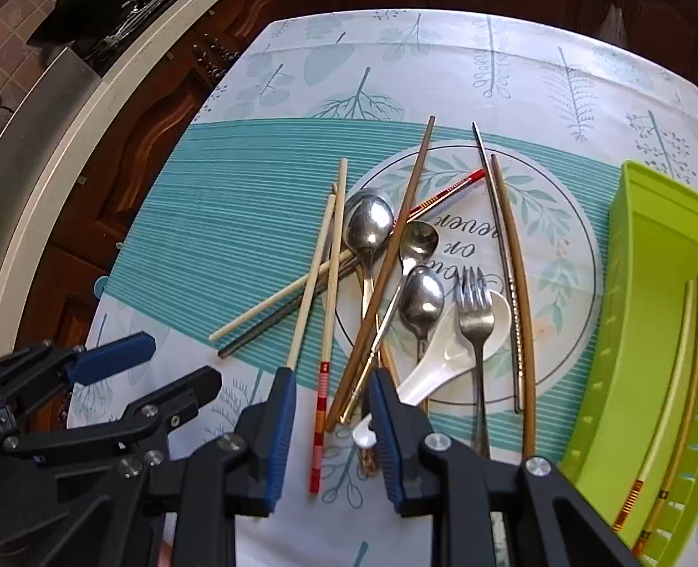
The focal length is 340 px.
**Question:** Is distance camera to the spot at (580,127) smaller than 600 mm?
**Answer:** yes

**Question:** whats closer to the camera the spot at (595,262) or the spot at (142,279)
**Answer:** The spot at (595,262) is closer to the camera.

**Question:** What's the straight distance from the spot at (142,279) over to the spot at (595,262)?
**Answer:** 395 mm or so.

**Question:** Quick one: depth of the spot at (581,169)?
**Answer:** Maybe 218 mm.

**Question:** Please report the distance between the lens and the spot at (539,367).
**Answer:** Approximately 186 mm.

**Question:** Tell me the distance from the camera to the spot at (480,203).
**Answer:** The spot at (480,203) sits about 231 mm away.

